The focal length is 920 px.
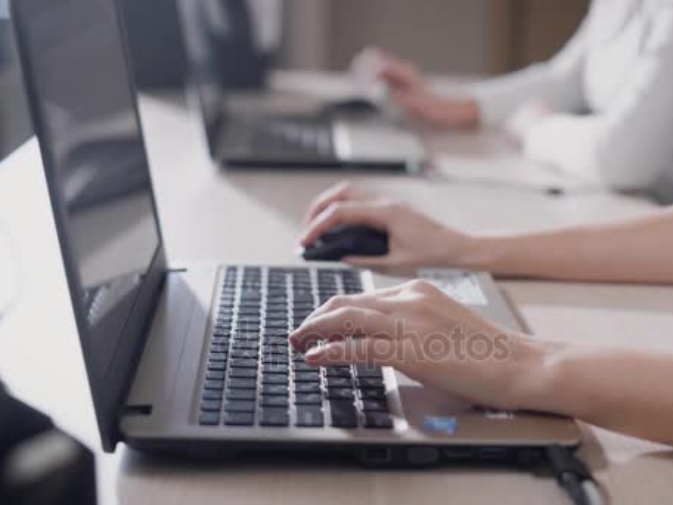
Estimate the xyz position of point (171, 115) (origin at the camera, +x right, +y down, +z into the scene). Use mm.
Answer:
(-289, -240, 1627)

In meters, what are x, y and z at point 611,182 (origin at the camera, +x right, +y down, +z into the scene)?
(0.39, -0.10, 1.29)

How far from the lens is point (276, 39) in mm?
2226

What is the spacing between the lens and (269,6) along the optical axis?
2.19m

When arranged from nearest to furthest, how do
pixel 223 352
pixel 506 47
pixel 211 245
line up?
pixel 223 352 → pixel 211 245 → pixel 506 47

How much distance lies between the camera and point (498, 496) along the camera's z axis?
0.57 meters

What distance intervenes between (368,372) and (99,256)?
0.21 metres

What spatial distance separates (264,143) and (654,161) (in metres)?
0.57

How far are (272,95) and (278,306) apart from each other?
1200 millimetres

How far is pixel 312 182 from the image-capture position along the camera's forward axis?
1287 mm

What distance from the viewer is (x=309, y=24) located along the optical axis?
10.3 ft

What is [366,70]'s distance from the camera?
1.84 meters

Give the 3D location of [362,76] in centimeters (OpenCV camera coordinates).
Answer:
(5, -36, 189)

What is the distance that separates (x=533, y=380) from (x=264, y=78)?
4.83 feet

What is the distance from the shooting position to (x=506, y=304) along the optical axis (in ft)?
2.81

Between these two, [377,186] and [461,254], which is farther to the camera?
[377,186]

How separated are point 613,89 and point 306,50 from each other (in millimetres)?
1816

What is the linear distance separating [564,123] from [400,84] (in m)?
0.44

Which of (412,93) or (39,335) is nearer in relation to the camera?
(39,335)

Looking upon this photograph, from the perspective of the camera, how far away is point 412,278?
92cm

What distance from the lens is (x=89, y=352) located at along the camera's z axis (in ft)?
1.85

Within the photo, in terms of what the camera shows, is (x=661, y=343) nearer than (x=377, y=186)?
Yes

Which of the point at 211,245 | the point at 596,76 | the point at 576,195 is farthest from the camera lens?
the point at 596,76
